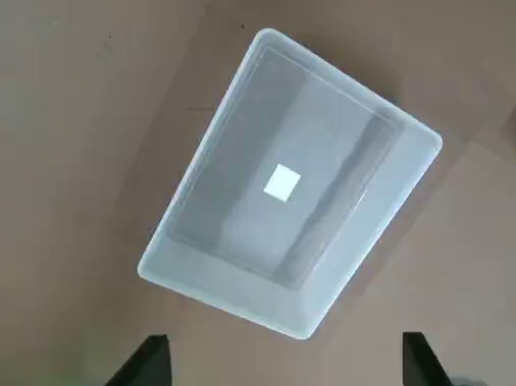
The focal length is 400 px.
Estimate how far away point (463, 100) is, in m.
0.55
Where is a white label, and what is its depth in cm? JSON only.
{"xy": [284, 179], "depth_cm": 55.4}
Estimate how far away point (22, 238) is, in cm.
53.5
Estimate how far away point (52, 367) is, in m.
0.61
